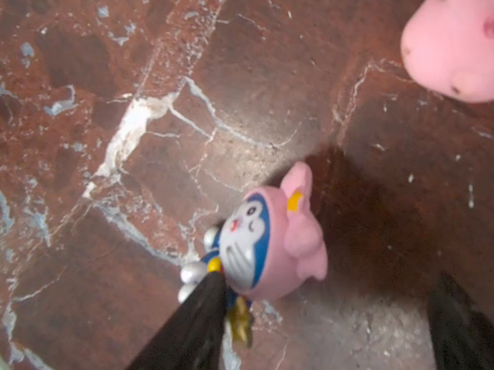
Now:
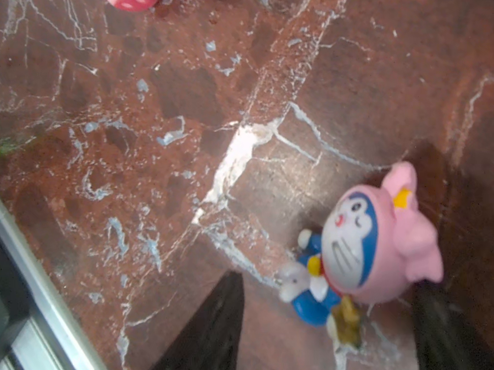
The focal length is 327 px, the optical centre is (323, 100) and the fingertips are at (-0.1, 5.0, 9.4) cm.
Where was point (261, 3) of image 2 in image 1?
out of view
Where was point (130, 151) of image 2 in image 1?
[14, 120]
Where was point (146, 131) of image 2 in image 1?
[32, 99]
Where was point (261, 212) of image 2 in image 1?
[154, 186]
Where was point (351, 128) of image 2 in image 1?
[244, 107]
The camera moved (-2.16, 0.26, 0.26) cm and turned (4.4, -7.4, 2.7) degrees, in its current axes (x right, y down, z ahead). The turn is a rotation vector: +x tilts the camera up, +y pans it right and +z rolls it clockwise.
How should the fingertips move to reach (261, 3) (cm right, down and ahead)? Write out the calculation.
Match in image 1: out of view, so can't triangulate
Depth ≈ 12.4 cm
Right of the camera ≈ -2.3 cm
Down from the camera ≈ -3.4 cm
From the fingertips = (right, down, depth) - fingertips = (-2.3, -3.4, 12.4) - (-0.1, 5.0, 9.4) = (-2.2, -8.4, 3.0) cm
Would closing now pinch that exact spot? no
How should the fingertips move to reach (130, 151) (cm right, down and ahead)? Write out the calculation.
Match in image 1: (14, 120)
Lens distortion: small
Corrected for the turn = (14, 120) rotated by (-4.4, 7.4, -2.7) degrees = (85, 154)
Parallax in x = 85 - 130 = -45 px
Pixels from centre = 85 - 323 = -238 px
Depth = (focal length · move right - pixels from centre · move ahead) / parallax = (327 · (-2.16) - (-238) · 0.26) / (-45) = (-706.32 - (-61.88)) / (-45) = -644.44 / (-45) = 14.3 cm
Right of the camera = (x - centre x) · depth / focal length = (130 - 323) · 14.3 / 327 = -8.4 cm
Down from the camera = (y - centre y) · depth / focal length = (151 - 100) · 14.3 / 327 = 2.2 cm
From the fingertips = (right, down, depth) - fingertips = (-8.4, 2.2, 14.3) - (-0.1, 5.0, 9.4) = (-8.3, -2.8, 4.9) cm
Would closing now pinch that exact spot? no
